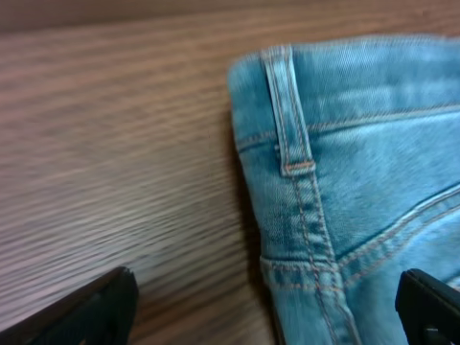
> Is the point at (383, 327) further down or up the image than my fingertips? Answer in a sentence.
The point at (383, 327) is further down in the image.
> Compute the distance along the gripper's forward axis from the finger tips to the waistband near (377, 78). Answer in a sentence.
Along the gripper's pointing direction, the waistband near (377, 78) lies ahead of the fingertips by 6.0 centimetres.
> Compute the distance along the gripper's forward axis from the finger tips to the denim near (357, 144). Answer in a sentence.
Along the gripper's pointing direction, the denim near (357, 144) lies ahead of the fingertips by 4.9 centimetres.
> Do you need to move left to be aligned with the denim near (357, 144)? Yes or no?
no
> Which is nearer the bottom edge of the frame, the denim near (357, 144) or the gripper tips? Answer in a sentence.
The gripper tips are nearer the bottom of the frame than the denim near (357, 144).
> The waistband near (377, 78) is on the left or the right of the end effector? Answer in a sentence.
Compared with the jaws, the waistband near (377, 78) is off to the right.
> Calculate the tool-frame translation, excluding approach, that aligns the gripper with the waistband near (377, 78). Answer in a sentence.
It's 4.5 centimetres to the right and 5.3 centimetres up in the gripper's frame.
